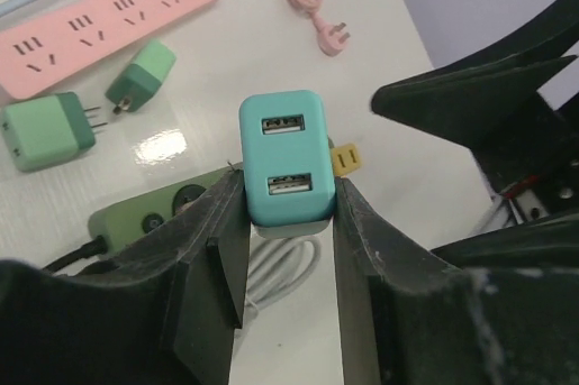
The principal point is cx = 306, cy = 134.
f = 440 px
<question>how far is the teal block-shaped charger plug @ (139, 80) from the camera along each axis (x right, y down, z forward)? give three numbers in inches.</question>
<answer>(-4.7, -1.5, 12.5)</answer>
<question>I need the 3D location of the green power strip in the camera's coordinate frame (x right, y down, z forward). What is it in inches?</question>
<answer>(-4.8, 2.3, 11.5)</answer>
